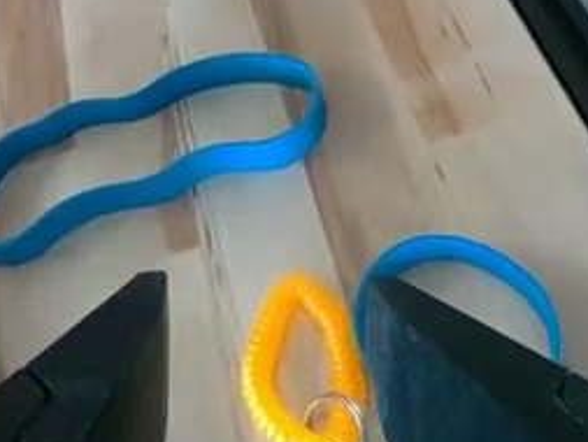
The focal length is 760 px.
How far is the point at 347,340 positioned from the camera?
23.9cm

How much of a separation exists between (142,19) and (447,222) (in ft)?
0.553

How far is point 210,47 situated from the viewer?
12.56 inches

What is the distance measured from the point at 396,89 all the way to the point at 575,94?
2.42 inches

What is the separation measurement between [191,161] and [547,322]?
133 mm

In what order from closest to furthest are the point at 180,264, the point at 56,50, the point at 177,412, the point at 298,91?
1. the point at 177,412
2. the point at 180,264
3. the point at 298,91
4. the point at 56,50

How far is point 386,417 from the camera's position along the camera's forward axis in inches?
3.93

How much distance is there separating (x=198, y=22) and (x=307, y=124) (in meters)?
0.088

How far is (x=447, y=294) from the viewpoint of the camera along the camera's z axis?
248 millimetres

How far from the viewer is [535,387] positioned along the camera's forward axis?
75 millimetres

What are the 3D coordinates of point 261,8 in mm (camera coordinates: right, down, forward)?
(-15, -93, 325)

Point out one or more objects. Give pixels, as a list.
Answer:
- orange coiled ring (298,375)

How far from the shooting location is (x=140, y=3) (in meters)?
0.341

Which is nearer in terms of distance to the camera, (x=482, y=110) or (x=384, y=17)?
(x=482, y=110)

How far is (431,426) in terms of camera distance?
0.283 ft

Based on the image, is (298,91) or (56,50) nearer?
(298,91)

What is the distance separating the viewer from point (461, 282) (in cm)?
24.9

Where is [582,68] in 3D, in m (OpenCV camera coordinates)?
(0.101, -0.055, 0.280)
